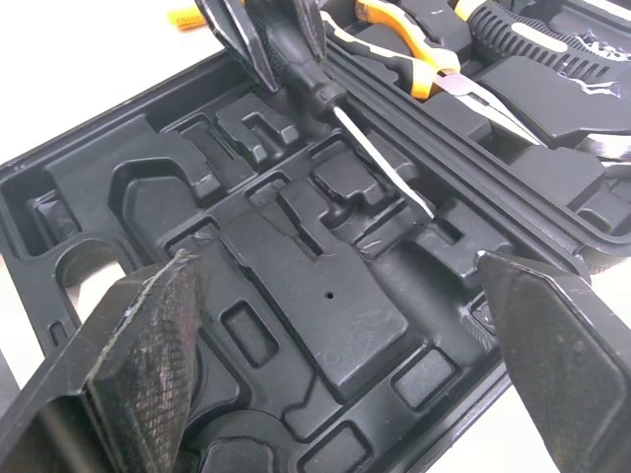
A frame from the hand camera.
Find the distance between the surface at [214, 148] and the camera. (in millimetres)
Roughly 220 mm from the viewpoint.
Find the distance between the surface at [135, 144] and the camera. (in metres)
Roughly 0.212 m from the viewpoint.
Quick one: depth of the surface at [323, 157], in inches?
It's about 8.2 in away.
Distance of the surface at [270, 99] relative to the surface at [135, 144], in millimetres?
They're about 79 mm apart.
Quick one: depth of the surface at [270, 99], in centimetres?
Roughly 22.1 cm.
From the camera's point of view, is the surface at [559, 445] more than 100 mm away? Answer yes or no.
No.
